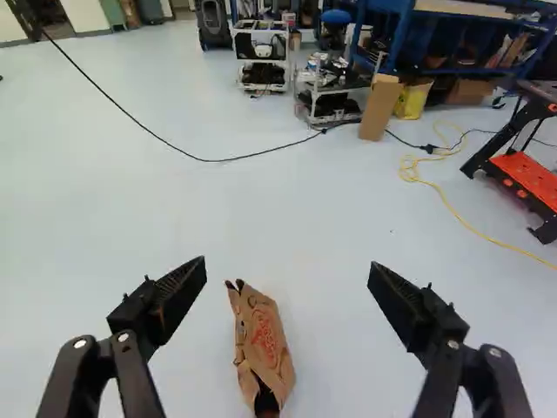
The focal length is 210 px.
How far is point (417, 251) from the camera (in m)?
1.09
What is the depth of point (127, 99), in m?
2.18
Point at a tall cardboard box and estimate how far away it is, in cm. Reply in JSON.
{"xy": [385, 86], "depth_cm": 144.0}
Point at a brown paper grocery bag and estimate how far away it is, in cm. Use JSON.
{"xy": [262, 359], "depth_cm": 60.8}
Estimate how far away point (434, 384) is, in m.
0.08
